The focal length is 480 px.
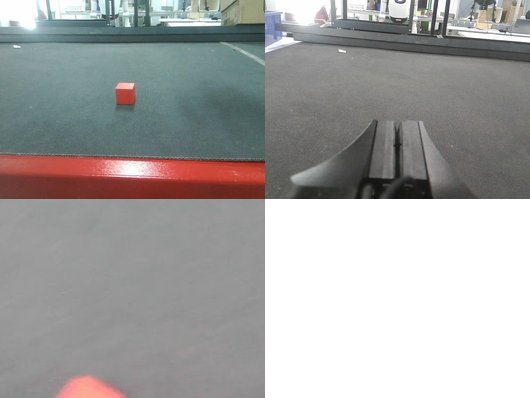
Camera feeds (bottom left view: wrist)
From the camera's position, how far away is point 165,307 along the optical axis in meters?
0.43

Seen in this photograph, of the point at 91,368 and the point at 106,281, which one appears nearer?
the point at 91,368

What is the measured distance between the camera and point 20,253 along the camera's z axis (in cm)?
49.8

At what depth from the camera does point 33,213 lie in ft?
1.75

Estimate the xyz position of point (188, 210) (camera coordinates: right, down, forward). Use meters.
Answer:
(0.059, -0.092, 0.507)

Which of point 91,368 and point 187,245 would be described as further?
point 187,245

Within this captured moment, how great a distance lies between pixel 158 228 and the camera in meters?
0.50

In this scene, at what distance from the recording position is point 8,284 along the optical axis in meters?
0.47

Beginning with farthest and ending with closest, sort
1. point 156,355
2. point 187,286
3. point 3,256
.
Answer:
point 3,256, point 187,286, point 156,355

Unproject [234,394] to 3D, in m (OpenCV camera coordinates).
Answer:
(0.080, 0.076, 0.371)

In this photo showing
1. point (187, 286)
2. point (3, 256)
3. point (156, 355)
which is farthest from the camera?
point (3, 256)

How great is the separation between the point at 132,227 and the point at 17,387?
7.94 inches

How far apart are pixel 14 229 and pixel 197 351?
0.24m

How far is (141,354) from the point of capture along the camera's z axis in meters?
0.41

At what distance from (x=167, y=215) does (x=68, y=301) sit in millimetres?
142

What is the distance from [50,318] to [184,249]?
147 millimetres

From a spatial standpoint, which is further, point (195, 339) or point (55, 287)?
point (55, 287)

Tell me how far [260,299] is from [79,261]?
18.0cm

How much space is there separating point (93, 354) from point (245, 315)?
13.7 centimetres

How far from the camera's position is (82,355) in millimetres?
413

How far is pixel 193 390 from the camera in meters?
0.38

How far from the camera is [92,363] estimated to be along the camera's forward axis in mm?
407

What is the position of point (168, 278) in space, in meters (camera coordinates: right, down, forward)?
(0.034, -0.019, 0.454)
